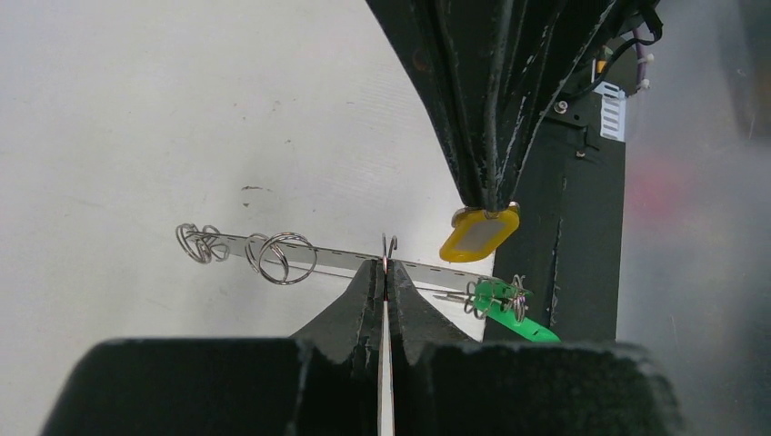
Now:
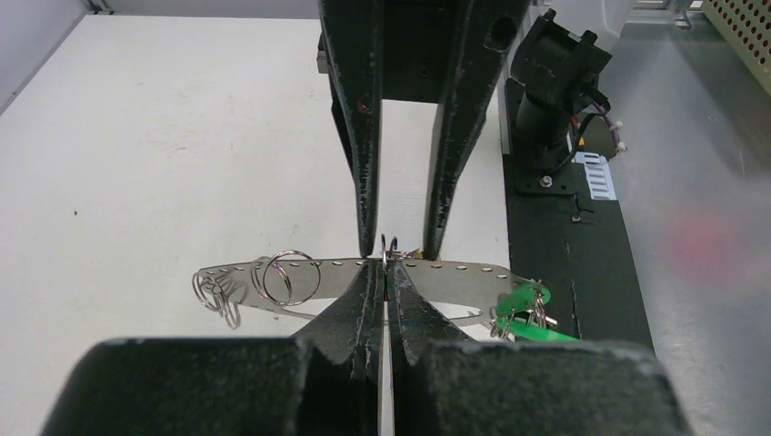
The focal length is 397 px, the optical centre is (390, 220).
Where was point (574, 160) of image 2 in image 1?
[595, 89]
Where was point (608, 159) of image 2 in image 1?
[627, 95]
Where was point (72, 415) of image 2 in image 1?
on the gripper
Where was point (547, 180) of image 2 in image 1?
[563, 105]
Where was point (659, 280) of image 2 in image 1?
[641, 231]
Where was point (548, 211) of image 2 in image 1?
[554, 140]
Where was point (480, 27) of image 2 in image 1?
moved
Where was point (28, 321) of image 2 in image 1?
out of view
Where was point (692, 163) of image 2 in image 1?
[706, 118]
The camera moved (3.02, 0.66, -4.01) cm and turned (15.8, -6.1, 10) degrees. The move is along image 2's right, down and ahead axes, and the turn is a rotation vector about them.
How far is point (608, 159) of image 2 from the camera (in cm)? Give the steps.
Match in image 1: (627, 95)
Lens distortion: small
With the camera's turn undone = (627, 95) rotated by (-15.8, 6.1, -10) degrees = (654, 161)
Shift in x = 654 - 608 = 46 px
Pixels from centre = 654 - 390 = 264 px
Depth = (focal length * move right - pixels from centre * move ahead) / shift = (397 * 3.02 - 264 * (-4.01)) / 46 = (1198.94 - (-1058.64)) / 46 = 2257.58 / 46 = 49.1 cm
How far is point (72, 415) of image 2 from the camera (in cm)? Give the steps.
Match in image 1: it moves with the camera, so can't triangulate
Estimated depth ~ 3.0 cm
